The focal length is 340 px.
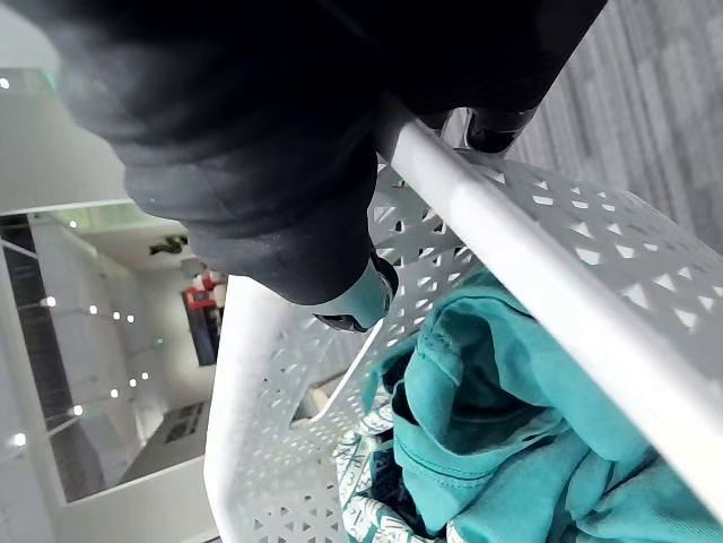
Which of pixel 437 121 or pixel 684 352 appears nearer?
pixel 684 352

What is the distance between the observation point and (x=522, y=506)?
0.467 feet

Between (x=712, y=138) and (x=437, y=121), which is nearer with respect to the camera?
(x=437, y=121)

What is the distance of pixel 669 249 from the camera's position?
0.310 feet

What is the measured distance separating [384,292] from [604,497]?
122mm

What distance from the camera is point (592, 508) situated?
0.135m

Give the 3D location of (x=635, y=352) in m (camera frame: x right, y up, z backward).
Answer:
(0.044, -0.011, -0.053)

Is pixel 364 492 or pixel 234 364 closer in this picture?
pixel 234 364

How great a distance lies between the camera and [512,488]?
0.473 ft

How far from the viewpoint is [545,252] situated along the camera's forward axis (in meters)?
0.060

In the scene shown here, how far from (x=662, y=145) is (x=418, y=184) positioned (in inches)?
29.99

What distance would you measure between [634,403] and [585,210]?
0.217ft

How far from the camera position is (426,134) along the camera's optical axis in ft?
0.246

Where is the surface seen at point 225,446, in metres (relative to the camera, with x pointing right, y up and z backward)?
(-0.067, -0.086, -0.181)

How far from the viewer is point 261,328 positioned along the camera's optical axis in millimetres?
125

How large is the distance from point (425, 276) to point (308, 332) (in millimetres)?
58

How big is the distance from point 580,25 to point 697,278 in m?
0.067

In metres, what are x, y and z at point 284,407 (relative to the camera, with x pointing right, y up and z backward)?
(-0.035, -0.063, -0.175)

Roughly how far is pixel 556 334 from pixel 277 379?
0.119 meters

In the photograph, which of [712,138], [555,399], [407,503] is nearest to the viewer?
[555,399]

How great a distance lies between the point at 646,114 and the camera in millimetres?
593

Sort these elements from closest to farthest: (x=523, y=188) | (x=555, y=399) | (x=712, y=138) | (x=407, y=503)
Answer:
(x=523, y=188)
(x=555, y=399)
(x=407, y=503)
(x=712, y=138)

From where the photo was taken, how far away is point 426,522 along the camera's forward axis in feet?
0.546
